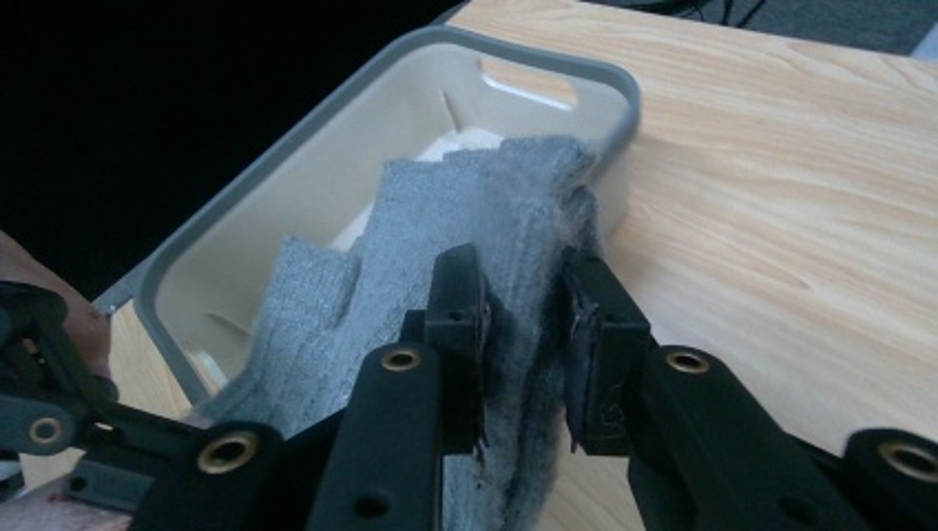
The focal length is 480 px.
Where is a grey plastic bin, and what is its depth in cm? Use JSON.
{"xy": [456, 89], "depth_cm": 36.4}
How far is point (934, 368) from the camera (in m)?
0.22
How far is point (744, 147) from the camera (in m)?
0.31
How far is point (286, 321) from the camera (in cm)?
16.2
